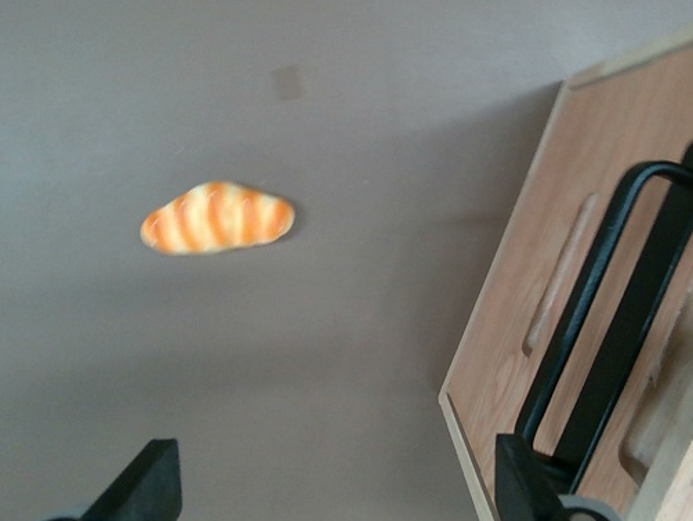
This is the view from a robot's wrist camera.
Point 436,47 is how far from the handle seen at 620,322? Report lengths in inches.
12.3 inches.

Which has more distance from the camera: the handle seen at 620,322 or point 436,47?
Point 436,47.

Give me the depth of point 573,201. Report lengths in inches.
15.0 inches.

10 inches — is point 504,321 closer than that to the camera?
No.

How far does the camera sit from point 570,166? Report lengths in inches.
16.0 inches.

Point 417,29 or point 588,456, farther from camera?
Point 417,29.

